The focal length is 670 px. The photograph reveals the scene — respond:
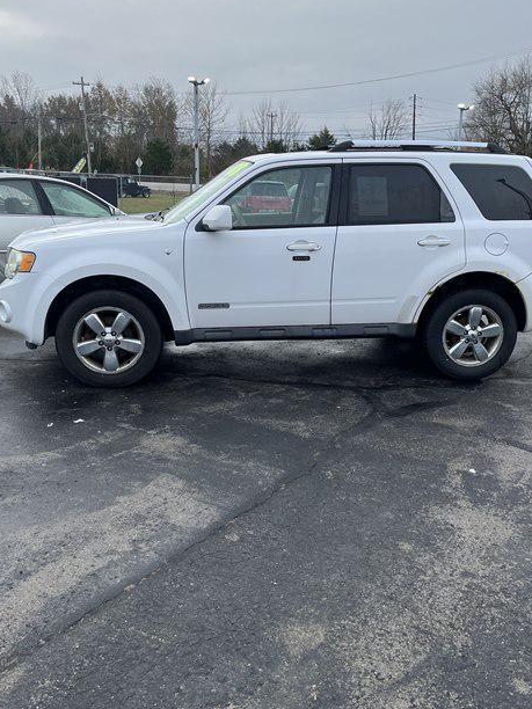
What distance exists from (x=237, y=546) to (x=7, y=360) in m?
4.20

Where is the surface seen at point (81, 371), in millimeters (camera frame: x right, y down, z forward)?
(-1523, 135, 5619)

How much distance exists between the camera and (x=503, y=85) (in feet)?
206

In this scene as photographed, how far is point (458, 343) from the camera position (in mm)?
5782

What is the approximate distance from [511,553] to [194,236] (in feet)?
11.2

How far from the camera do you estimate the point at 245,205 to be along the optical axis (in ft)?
18.2

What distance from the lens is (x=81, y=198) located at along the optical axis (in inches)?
378

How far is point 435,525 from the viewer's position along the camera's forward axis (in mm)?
3501

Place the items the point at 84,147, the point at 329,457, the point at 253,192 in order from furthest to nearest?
the point at 84,147 → the point at 253,192 → the point at 329,457

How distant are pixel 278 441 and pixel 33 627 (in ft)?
7.02

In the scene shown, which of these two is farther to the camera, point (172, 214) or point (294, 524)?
point (172, 214)

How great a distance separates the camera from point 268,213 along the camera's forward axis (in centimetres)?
554

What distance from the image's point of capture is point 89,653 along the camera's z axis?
259cm

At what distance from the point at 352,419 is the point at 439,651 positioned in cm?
250

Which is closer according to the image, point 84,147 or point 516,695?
point 516,695

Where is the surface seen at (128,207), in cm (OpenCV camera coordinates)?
(-789, -841, 3830)

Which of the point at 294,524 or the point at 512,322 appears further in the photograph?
the point at 512,322

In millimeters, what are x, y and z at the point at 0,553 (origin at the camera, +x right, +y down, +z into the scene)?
(-1256, 938, 3274)

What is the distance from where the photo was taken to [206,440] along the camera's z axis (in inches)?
181

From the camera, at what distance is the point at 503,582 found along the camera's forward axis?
3025mm

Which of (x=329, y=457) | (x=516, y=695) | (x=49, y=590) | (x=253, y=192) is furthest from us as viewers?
(x=253, y=192)

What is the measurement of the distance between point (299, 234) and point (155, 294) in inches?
50.6

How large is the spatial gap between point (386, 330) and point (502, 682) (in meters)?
3.60
